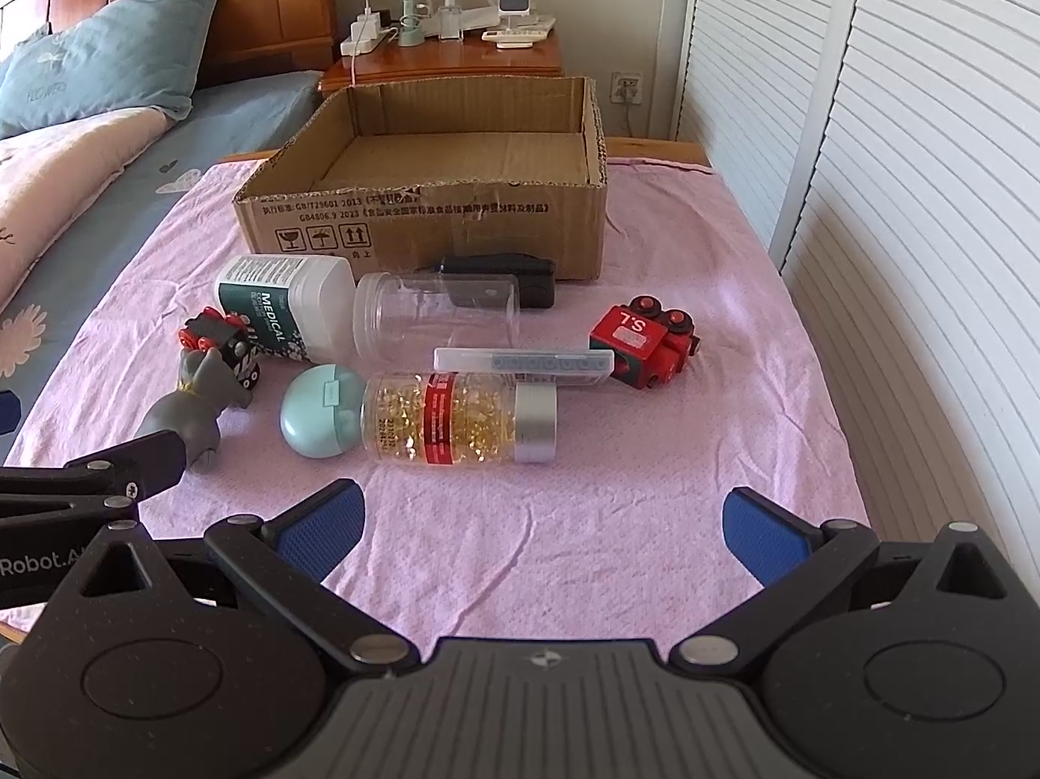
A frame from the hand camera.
To grasp the pill bottle at <408, 418>, the gripper must open about four centimetres.
Looking at the cardboard box at <528, 161> and the pill bottle at <408, 418>, what sits nearer the lens is the pill bottle.
A straight line from the cardboard box at <528, 161> to the pill bottle at <408, 418> would be thirty-two centimetres long.
